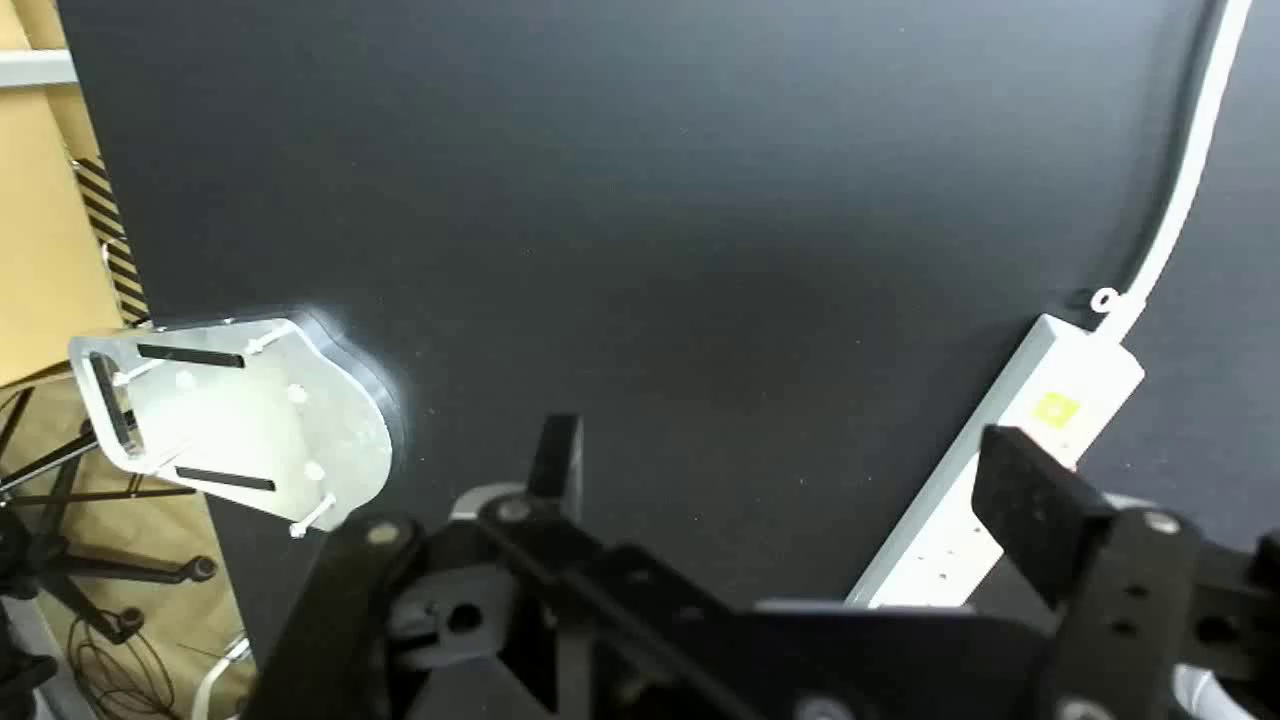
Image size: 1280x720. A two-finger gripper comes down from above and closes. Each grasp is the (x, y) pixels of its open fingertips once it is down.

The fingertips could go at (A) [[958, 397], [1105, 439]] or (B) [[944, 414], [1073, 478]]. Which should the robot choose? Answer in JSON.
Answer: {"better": "A", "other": "misses"}

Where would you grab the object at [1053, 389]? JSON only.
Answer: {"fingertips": [[1002, 331], [1143, 396]]}

